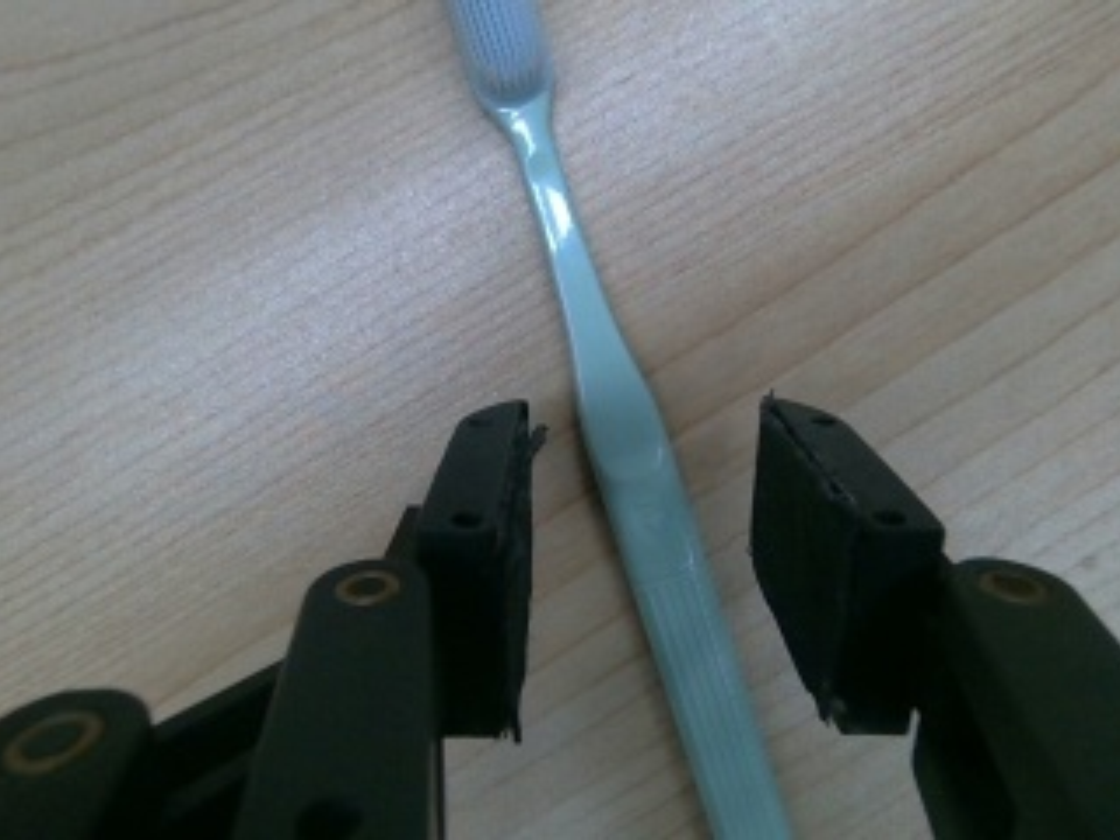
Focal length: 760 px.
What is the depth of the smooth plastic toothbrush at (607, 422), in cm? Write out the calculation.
Actual span ≈ 1.2 cm
Edges: (581, 431), (655, 408)
Span in pixels = sqrt((655 - 581)^2 + (431 - 408)^2) = 77 px
Depth = focal length * actual span / span in pixels = 760 * 1.2 / 77 = 11.8 cm
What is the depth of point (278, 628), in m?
0.13
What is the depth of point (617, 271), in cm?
12.0
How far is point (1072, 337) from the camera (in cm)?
12.2
